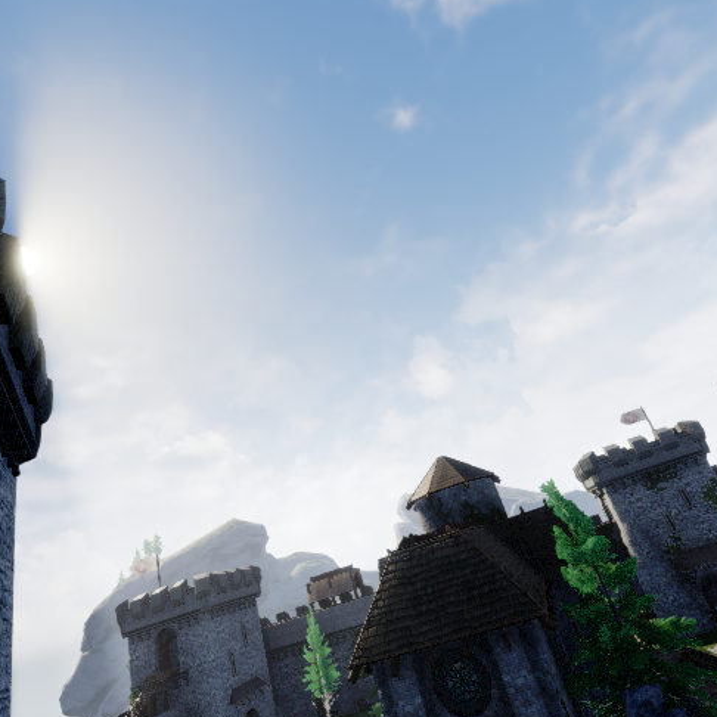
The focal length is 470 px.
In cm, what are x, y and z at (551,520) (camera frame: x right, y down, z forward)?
(1136, 952, 2828)

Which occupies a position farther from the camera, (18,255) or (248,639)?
(248,639)

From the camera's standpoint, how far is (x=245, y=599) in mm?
54218

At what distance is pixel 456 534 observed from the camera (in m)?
19.0

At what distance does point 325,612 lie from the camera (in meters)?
57.5

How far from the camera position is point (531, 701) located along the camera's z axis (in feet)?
50.1

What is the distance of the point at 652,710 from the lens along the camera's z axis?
1475 cm

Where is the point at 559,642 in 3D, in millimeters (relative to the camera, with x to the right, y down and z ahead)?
(9191, 12968, 22030)

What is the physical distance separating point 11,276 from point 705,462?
187ft

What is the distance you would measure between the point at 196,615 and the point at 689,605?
46697 mm

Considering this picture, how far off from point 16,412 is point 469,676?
56.0 ft

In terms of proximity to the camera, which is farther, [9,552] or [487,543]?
[487,543]

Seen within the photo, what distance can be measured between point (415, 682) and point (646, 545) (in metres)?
40.0

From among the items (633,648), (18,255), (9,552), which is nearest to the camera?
(18,255)

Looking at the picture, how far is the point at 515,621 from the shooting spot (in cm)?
1575

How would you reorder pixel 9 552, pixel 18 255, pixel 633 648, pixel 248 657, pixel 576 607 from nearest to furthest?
pixel 18 255 < pixel 9 552 < pixel 633 648 < pixel 576 607 < pixel 248 657

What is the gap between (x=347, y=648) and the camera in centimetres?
5594

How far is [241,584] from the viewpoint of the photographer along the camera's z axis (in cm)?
5436

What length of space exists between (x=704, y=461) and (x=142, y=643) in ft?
196

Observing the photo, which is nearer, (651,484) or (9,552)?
(9,552)

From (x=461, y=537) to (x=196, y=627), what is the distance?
1603 inches

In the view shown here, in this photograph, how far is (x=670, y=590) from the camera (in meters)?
44.3

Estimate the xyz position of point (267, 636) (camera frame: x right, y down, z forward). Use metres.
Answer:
(-11.22, 34.19, 58.91)
